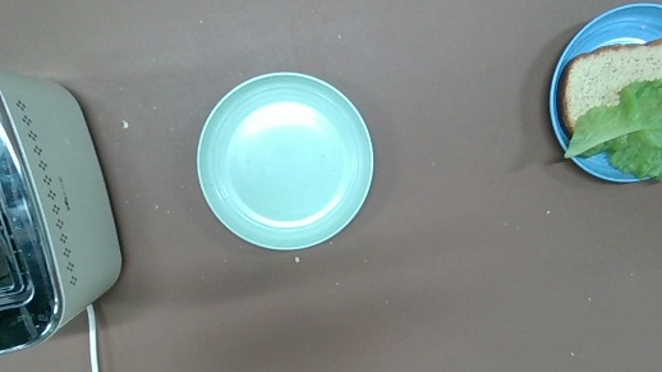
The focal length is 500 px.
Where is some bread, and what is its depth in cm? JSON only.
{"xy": [593, 79], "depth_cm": 56.2}
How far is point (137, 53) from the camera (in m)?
0.554
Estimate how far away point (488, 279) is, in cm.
61.8
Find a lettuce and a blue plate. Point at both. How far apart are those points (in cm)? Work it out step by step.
Lettuce: at (653, 133), depth ≈ 55.4 cm
Blue plate: at (644, 22), depth ≈ 56.9 cm
Gap across the image ≈ 13.2 cm
Depth gap = 56.9 − 55.4 = 1.5 cm
Straight-line distance = √(gap across the image² + depth gap²) = √(13.2² + 1.5²) = 13.3 cm
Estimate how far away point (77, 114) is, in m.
0.533
